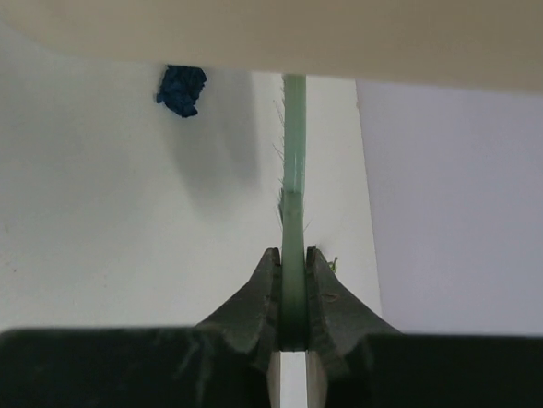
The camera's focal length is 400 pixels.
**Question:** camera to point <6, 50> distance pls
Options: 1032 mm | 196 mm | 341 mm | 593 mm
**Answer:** 196 mm

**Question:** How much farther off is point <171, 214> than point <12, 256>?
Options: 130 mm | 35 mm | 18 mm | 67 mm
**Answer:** 67 mm

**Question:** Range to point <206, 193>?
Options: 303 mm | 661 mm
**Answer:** 303 mm

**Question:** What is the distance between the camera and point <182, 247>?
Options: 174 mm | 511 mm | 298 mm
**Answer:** 298 mm

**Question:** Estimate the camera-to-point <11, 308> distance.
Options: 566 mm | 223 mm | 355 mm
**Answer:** 223 mm

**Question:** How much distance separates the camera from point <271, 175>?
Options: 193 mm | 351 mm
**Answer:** 351 mm

